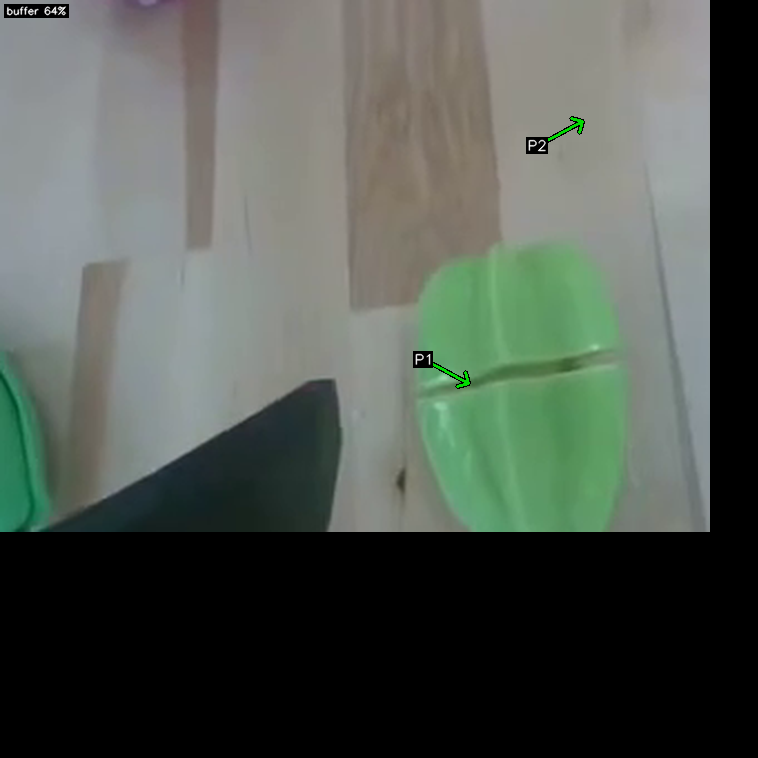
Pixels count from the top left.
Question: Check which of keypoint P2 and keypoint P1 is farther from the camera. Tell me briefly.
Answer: I'd go with keypoint P2.

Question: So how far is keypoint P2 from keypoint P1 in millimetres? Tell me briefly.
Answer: Roughly 94 mm in a straight line.

